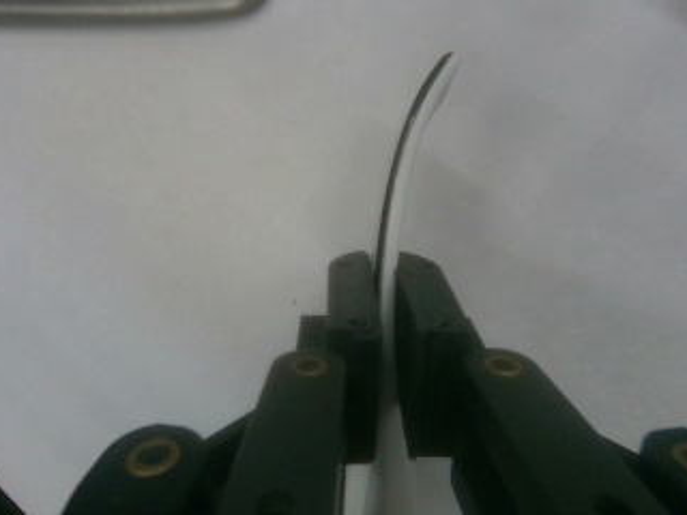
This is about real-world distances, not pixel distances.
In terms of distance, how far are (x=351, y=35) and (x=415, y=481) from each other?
0.125 metres

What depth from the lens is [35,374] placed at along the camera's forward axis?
5.69 inches

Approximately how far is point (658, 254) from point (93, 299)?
16.3 centimetres

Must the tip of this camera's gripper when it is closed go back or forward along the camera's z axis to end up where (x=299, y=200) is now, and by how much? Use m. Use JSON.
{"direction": "forward", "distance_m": 0.027}

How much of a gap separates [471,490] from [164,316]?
0.105 meters

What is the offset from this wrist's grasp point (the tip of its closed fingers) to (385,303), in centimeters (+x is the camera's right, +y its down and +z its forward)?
(0.1, 0.3, -1.8)

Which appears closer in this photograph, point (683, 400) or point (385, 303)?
point (385, 303)

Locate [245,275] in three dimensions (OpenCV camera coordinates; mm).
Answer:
(-29, 5, 139)

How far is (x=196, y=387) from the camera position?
13.6 centimetres

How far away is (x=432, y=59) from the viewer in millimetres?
139

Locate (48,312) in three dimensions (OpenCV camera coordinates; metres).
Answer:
(-0.094, 0.017, 0.147)

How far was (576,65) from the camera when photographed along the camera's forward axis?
0.433 feet

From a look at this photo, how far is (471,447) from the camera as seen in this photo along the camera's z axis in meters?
0.067

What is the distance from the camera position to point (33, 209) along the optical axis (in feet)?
0.502

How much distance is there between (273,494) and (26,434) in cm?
13.4

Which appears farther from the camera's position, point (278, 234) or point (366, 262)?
point (278, 234)

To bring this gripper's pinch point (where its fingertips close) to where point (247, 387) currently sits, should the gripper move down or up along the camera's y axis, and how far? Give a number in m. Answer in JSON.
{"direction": "down", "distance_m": 0.031}

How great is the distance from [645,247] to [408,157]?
6.7cm

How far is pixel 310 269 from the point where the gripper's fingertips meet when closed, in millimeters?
29

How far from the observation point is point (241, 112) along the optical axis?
5.75 inches

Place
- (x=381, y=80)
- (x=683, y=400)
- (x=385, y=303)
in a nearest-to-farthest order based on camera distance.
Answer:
1. (x=385, y=303)
2. (x=683, y=400)
3. (x=381, y=80)

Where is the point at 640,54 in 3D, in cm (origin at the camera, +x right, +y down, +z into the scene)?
(8.3, -5.6, 12.9)

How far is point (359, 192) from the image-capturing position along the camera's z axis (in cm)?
13.7

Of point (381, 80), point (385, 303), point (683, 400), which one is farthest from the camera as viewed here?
point (381, 80)

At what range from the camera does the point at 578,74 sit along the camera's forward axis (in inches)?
5.18

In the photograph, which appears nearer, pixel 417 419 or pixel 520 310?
pixel 417 419

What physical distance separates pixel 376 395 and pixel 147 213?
0.103 metres
